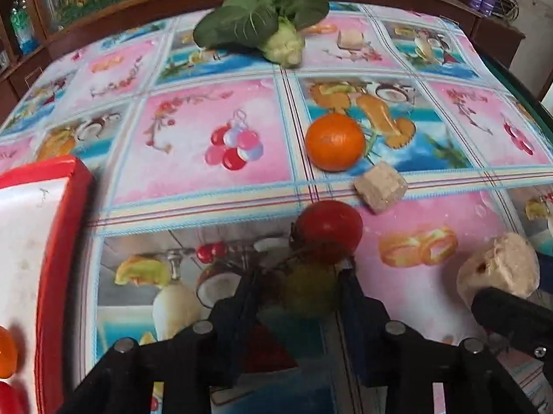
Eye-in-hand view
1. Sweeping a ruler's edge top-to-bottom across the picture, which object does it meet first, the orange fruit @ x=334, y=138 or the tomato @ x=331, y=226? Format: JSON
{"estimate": "the orange fruit"}
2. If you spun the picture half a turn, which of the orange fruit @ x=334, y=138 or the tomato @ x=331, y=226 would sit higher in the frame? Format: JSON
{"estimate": "the tomato"}
